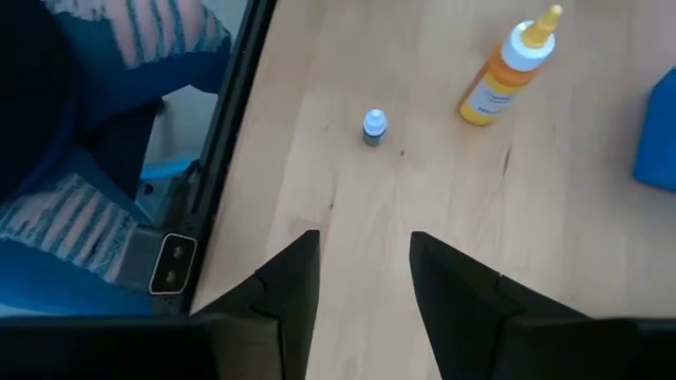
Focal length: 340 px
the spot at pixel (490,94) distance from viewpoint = 25 cm.
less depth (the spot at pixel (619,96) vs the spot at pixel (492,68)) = The spot at pixel (492,68).
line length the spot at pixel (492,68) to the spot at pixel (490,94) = 2 cm.
